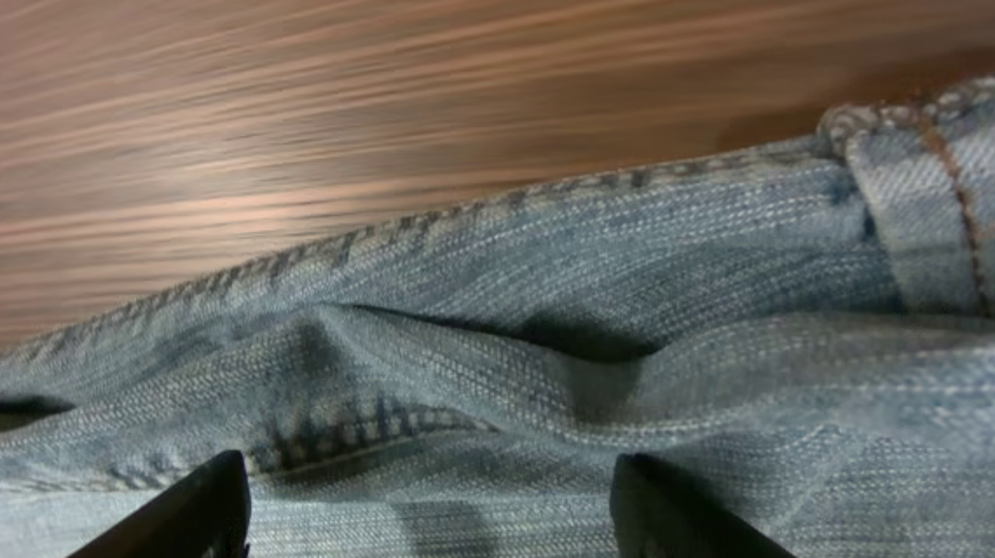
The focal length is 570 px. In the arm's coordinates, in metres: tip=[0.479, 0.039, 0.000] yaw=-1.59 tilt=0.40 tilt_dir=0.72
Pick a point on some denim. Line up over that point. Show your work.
Denim: pixel (723, 311)
Going straight down, the gripper lands at: (455, 460)
Offset right in the picture ~ 0.041 m
Offset up in the picture ~ 0.030 m
Picture right, in the arm's axes = (cos(yaw), sin(yaw)) = (cos(-1.59), sin(-1.59)) = (-0.019, -1.000)
Picture up, in the arm's axes = (-sin(yaw), cos(yaw)) = (1.000, -0.019)
Move = offset right * picture right + offset up * picture up = 0.041 * (-0.019, -1.000) + 0.030 * (1.000, -0.019) = (0.029, -0.042) m
New position = tip + move = (0.479, 0.039) + (0.029, -0.042) = (0.508, -0.003) m
Length of the move = sqrt(0.029**2 + (-0.042)**2) = 0.051 m
Already lined up (within 0.02 m)? 0.051 >= 0.02, so no
